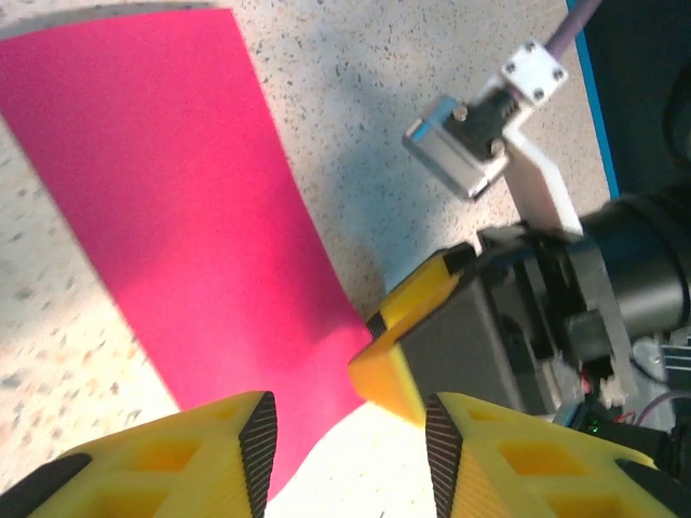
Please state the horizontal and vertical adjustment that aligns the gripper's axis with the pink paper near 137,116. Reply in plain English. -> Move 80 millimetres to the left and 50 millimetres up.
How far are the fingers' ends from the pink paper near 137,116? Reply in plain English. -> About 133 millimetres.
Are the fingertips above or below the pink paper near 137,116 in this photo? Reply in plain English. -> The fingertips appear below the pink paper near 137,116 in the photo.
